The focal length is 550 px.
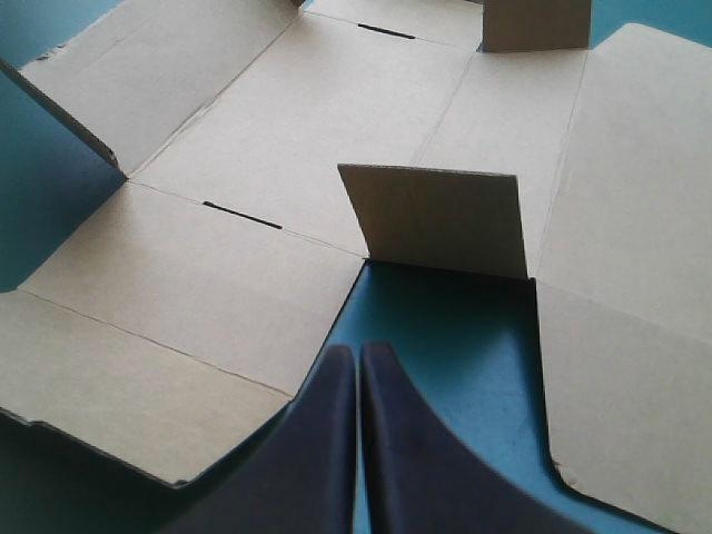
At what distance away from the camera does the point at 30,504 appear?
23.6 cm

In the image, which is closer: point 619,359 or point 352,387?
point 352,387

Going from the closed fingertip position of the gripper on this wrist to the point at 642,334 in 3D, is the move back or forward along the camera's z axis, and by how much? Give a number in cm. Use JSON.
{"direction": "forward", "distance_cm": 16.2}

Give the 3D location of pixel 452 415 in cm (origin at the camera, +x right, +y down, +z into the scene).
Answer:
(4.6, 8.1, 25.5)

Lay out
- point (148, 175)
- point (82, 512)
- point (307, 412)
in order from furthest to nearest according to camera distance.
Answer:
point (148, 175) > point (82, 512) > point (307, 412)

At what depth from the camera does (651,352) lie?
10.85 inches

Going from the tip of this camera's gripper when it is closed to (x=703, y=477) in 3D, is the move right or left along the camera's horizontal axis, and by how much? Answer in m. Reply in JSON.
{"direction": "right", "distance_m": 0.147}

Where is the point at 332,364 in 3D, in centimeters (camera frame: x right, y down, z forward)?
(-0.4, 2.4, 10.6)

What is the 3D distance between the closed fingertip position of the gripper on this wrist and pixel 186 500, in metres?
0.16

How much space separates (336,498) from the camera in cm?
6.5

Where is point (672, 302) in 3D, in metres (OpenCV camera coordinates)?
(0.169, 0.033, 0.293)

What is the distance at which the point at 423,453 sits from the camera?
7.5 cm

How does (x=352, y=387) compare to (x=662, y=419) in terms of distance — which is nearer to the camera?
(x=352, y=387)

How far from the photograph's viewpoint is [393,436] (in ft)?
0.26

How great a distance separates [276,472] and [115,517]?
20.3 cm

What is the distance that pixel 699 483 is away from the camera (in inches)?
9.17

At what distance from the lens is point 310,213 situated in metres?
0.34

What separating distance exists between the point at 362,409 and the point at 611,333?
221 millimetres

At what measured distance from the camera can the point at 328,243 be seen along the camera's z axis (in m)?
0.33

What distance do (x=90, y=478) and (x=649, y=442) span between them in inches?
9.70

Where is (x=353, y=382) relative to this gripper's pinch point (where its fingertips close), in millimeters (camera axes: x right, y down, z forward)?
(-1, -6, -21)

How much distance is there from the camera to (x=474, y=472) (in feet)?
0.23

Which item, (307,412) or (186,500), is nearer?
(307,412)

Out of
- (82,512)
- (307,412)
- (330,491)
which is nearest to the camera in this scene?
(330,491)

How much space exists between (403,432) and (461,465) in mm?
11

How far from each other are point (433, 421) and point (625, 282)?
0.829 ft
